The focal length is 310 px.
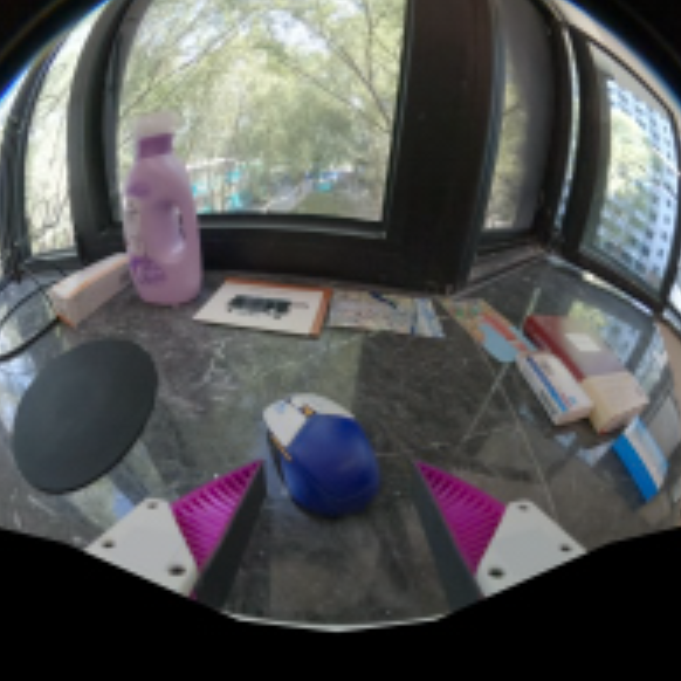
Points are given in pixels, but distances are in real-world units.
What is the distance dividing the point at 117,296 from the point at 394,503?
491 mm

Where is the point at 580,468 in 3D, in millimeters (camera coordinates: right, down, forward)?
(247, 127, 217)

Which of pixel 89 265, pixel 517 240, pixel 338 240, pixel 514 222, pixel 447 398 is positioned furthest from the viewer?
pixel 517 240

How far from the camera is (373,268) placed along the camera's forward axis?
45.3 centimetres

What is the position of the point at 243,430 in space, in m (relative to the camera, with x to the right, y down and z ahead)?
(-0.080, 0.074, 0.239)

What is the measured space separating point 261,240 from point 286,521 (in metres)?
0.379

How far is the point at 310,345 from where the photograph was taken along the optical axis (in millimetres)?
339

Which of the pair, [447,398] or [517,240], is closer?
[447,398]

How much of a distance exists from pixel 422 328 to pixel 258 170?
13.57 inches

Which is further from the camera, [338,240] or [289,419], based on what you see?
[338,240]

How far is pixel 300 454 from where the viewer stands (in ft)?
0.608

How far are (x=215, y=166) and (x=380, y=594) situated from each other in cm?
56.5

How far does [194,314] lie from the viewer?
1.219ft

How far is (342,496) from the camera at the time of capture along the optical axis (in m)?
0.174

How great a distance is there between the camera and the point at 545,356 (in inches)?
13.03

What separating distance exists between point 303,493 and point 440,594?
119 mm

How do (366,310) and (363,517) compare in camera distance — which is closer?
(363,517)

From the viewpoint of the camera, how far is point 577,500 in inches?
7.41

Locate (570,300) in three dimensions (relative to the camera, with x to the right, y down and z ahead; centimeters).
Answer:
(55.0, -10.3, 57.6)

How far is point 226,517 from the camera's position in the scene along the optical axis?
0.091 meters

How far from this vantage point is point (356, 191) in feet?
1.416

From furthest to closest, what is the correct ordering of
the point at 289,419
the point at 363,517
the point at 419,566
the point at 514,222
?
the point at 514,222
the point at 289,419
the point at 363,517
the point at 419,566

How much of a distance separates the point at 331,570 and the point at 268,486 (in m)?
0.077
